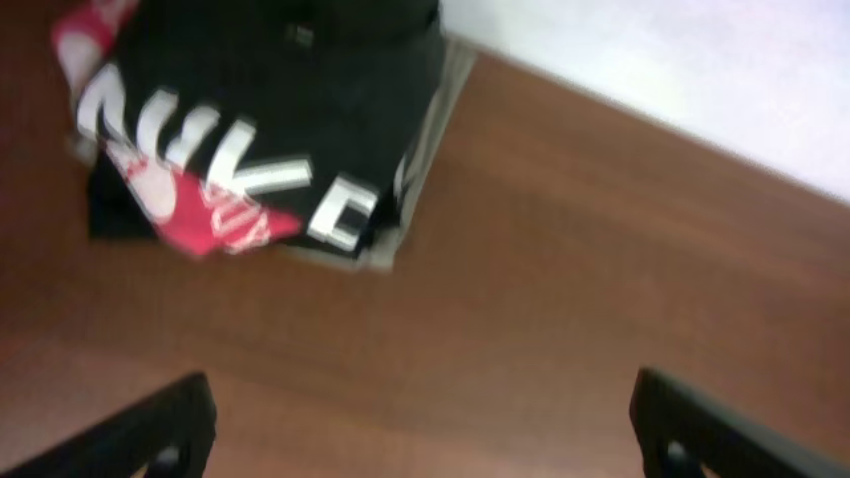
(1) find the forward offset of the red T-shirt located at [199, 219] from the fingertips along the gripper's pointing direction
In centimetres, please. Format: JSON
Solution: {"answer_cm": 22.4}
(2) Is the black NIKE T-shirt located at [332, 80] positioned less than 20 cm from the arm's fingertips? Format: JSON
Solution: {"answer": false}
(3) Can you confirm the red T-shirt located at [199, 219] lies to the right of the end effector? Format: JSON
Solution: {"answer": false}
